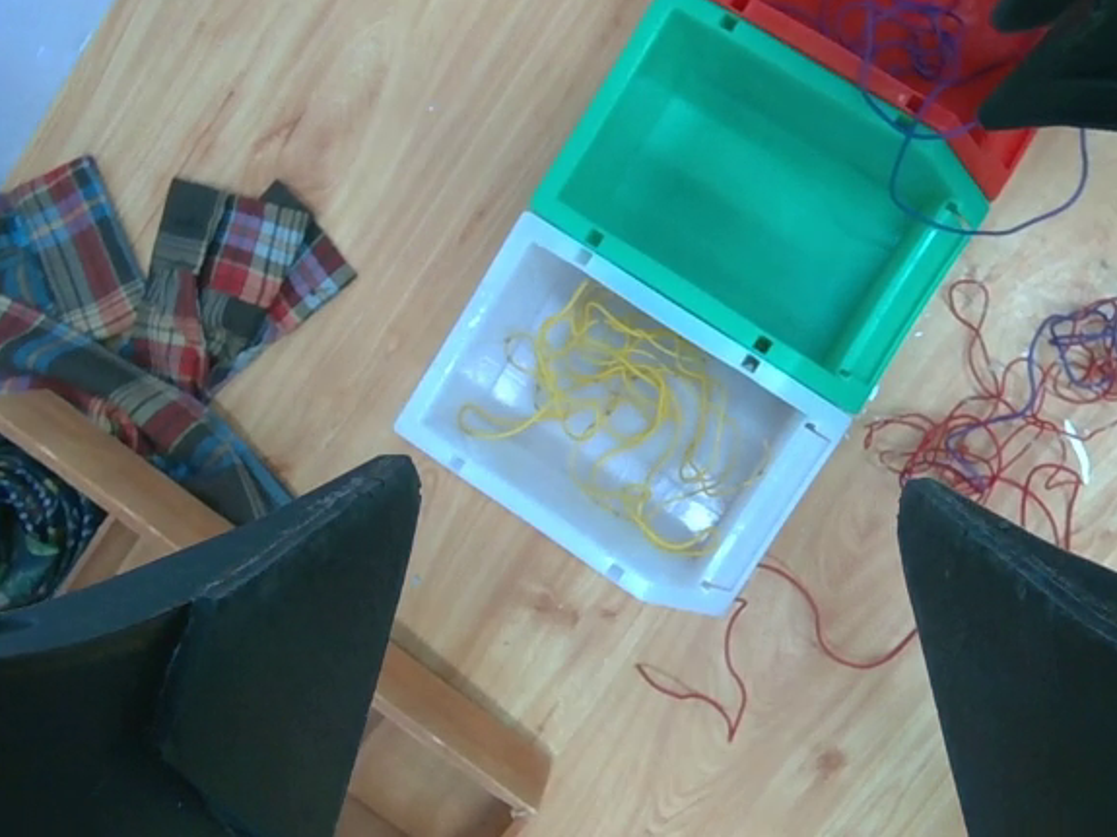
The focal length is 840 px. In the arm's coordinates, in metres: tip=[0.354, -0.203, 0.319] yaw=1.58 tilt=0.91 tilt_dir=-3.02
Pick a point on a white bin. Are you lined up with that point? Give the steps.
White bin: at (789, 424)
Going straight down, the gripper lands at: (742, 433)
Error right in the image ≈ 0.024 m
Error up in the image ≈ 0.006 m
Image right, in the arm's axes = (cos(yaw), sin(yaw)) = (cos(1.58), sin(1.58)) = (-0.009, 1.000)
Image up, in the arm's axes = (-sin(yaw), cos(yaw)) = (-1.000, -0.009)
Move = error right × image right + error up × image up = 0.024 × (-0.009, 1.000) + 0.006 × (-1.000, -0.009) = (-0.006, 0.024) m
Target = tip + move = (0.354, -0.203) + (-0.006, 0.024) = (0.348, -0.179) m
Length of the move = √((-0.006)² + 0.024²) = 0.025 m
Lined up (within 0.02 m)? 0.025 ≥ 0.02, so no
